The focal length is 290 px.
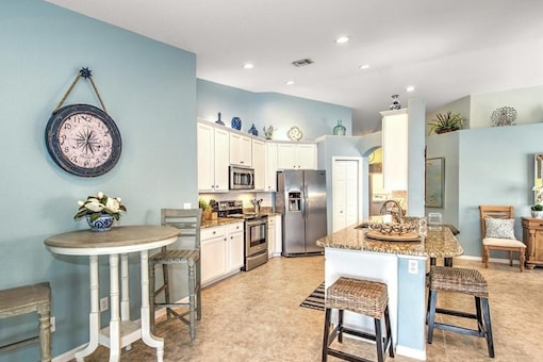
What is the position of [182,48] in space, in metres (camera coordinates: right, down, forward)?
(-1.05, -1.55, 3.40)

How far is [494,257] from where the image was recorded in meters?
5.45

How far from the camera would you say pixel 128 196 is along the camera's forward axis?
2.80 metres

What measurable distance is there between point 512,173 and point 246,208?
4.77 m

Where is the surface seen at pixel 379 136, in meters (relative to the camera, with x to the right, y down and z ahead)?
(2.16, -0.88, 5.99)

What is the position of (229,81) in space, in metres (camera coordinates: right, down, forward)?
(-0.71, -1.65, 4.83)

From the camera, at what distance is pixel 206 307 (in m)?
3.30

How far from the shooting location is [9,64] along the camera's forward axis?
82.4 inches

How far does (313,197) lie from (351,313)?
3.23 m

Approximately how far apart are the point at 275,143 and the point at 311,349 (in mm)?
3970

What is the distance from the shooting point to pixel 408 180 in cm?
345

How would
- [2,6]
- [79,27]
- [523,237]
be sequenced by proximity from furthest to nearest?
[523,237] → [79,27] → [2,6]

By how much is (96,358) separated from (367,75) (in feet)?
16.4

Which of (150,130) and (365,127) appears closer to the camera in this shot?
(150,130)

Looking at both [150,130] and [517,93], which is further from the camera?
[517,93]

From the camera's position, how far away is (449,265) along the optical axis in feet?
11.6

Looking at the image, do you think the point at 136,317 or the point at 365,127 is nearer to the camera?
the point at 136,317

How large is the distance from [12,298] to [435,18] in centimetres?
421

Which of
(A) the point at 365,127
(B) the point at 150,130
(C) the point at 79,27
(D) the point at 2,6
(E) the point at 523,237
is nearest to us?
(D) the point at 2,6

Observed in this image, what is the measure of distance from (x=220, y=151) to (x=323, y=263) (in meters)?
2.68

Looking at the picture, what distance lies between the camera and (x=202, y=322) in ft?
9.60

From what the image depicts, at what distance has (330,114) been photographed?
21.7 feet

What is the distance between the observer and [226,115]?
510 centimetres
